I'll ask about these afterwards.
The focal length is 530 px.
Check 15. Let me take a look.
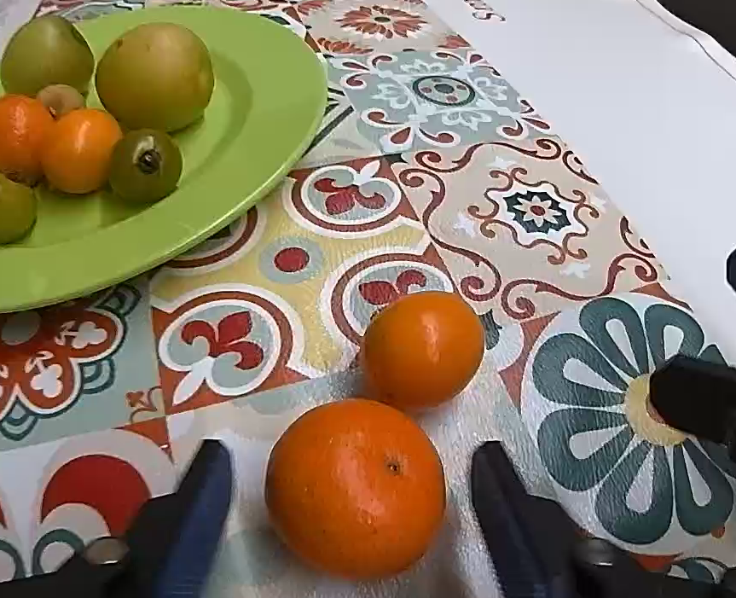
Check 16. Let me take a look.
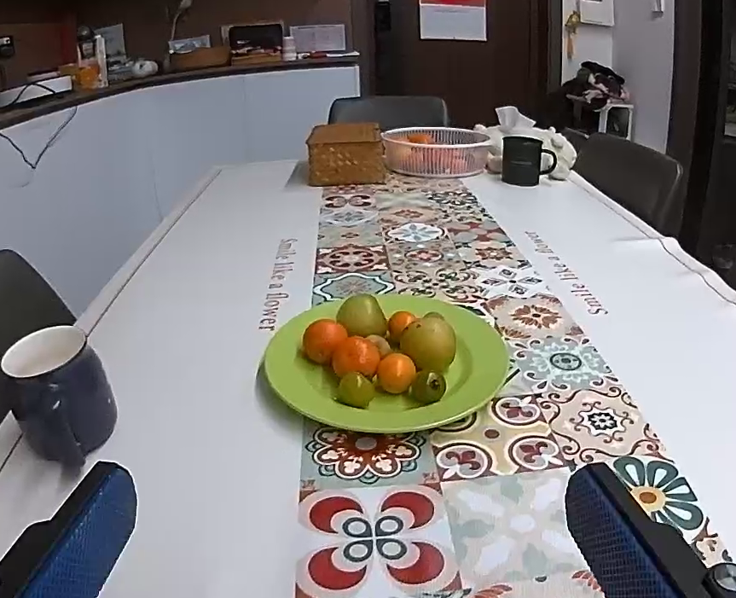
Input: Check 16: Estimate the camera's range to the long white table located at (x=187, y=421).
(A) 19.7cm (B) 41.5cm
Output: B
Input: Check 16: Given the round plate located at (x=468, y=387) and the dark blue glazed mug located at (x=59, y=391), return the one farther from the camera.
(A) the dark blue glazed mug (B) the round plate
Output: B
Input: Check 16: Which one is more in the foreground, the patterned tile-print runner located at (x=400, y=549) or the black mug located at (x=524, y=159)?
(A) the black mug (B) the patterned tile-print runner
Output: B
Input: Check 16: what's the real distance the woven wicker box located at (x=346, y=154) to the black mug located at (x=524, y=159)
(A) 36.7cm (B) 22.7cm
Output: A
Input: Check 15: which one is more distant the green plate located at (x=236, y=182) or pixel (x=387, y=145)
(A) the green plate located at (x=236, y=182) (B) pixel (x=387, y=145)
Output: B
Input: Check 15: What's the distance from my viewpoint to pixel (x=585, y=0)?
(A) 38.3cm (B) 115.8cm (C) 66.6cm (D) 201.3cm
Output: A
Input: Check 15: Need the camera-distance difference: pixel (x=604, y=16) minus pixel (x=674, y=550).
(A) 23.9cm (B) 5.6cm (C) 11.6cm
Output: A
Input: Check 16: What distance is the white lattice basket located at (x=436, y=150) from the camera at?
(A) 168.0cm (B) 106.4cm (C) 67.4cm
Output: B
